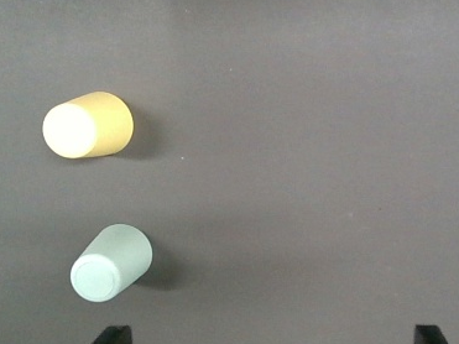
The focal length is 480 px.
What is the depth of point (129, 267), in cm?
55.0
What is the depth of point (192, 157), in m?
0.58
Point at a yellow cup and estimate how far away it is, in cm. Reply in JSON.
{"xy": [89, 125], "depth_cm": 49.3}
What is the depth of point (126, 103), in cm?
56.9
